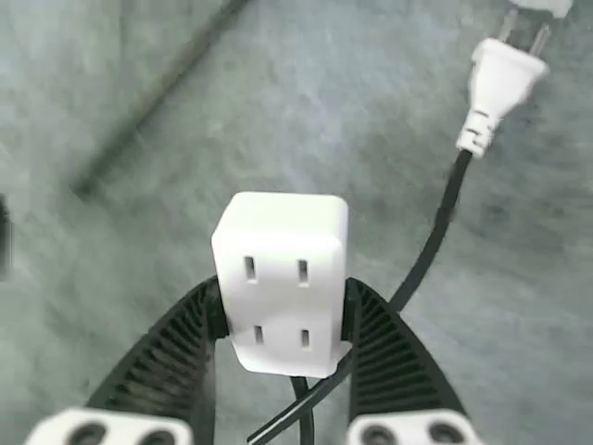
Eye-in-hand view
**Point <144, 25> is how far from the camera (cm)?**
17.2 cm

**Quick one: the white two-socket outlet block at <281, 236> or point <40, 324>, which is farther out from the camera?**
point <40, 324>

**Camera-to-loose white two-prong plug at <500, 78> range (cm)?**
15.1 cm

